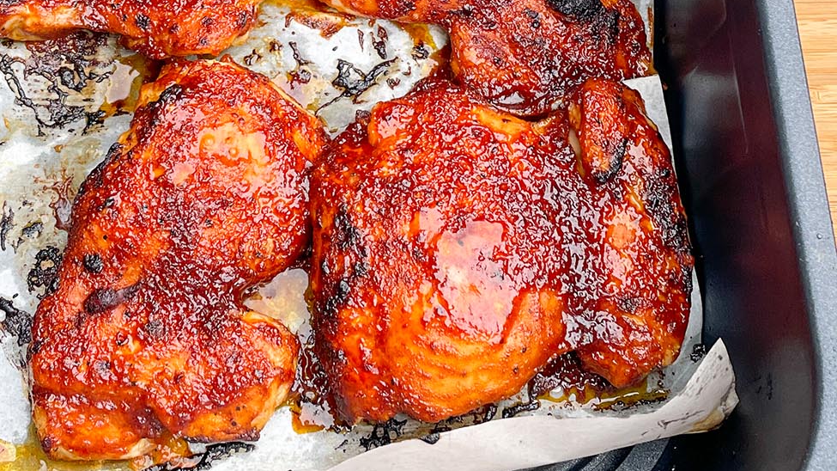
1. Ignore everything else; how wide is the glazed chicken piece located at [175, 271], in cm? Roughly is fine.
7 centimeters
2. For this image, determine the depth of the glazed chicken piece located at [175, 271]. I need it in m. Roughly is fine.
0.43 meters
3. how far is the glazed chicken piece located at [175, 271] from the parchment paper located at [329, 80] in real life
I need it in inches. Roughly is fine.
3 inches
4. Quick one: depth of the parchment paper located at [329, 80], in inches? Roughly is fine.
19 inches
